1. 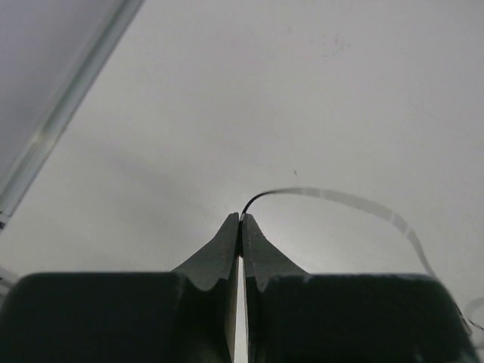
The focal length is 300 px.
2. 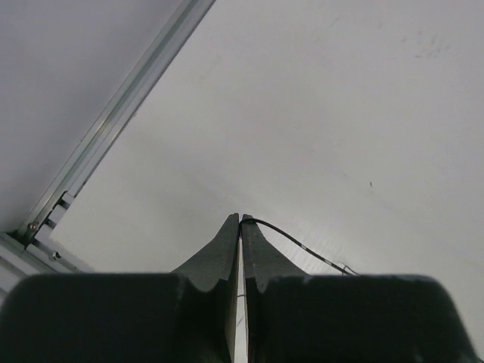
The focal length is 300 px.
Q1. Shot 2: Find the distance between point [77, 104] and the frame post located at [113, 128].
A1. Roughly 5.6 centimeters.

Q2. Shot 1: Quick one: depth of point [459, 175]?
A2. Roughly 43.2 centimeters.

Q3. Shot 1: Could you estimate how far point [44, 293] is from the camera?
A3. Roughly 3.3 centimeters.

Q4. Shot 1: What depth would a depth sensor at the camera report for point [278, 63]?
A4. Roughly 41.6 centimeters.

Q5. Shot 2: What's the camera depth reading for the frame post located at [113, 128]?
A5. Roughly 39.1 centimeters.

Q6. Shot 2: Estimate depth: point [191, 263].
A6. Roughly 8.5 centimeters.

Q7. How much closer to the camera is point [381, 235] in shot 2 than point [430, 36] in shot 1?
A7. 9.4 centimeters.

